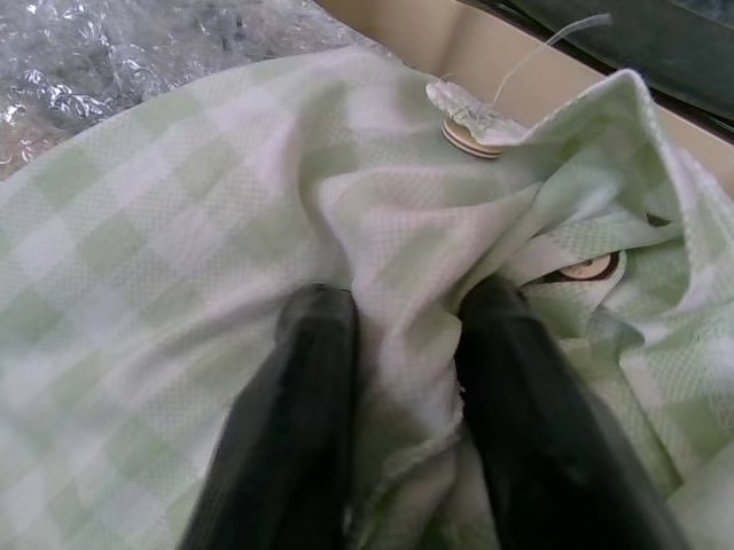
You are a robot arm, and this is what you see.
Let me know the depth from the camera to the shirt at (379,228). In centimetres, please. 8.5 centimetres
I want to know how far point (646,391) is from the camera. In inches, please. 3.5 inches
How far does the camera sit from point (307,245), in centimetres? 9.5 centimetres
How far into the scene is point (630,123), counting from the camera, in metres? 0.088 metres
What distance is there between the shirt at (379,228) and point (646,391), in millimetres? 60 millimetres
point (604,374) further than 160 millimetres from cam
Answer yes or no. no
